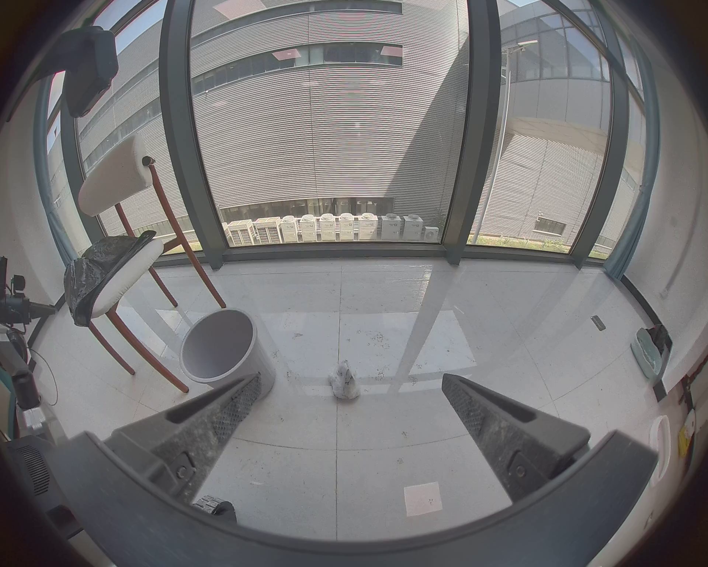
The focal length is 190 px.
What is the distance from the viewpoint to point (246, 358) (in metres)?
0.384

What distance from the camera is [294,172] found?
88.2cm

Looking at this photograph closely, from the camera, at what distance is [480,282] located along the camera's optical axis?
940mm

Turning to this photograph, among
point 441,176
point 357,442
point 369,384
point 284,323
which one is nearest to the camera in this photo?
point 357,442

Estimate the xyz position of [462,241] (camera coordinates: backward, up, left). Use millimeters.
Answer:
(-972, 243, -608)

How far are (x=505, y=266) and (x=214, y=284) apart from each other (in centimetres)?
179.8

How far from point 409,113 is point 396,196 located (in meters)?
0.431

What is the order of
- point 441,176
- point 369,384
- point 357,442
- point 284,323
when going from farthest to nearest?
point 441,176, point 284,323, point 369,384, point 357,442

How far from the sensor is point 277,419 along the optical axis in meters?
0.474

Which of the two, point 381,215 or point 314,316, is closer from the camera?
point 314,316

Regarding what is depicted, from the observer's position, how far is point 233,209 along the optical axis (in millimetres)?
982

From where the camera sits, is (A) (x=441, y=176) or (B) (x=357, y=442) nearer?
(B) (x=357, y=442)

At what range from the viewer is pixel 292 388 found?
0.552 meters

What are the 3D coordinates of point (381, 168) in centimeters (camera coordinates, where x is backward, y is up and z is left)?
(-88.2, 60.0, -13.9)

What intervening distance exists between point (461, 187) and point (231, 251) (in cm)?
140.8

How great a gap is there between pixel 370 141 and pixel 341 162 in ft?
0.574

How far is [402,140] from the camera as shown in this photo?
789mm

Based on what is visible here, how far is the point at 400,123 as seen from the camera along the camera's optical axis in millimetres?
737

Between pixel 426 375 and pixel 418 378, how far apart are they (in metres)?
0.031

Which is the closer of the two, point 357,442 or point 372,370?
point 357,442

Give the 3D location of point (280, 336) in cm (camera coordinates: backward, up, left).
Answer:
(-70.6, -19.9, 29.4)

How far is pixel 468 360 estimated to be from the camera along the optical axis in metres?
0.612

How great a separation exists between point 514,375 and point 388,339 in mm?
508
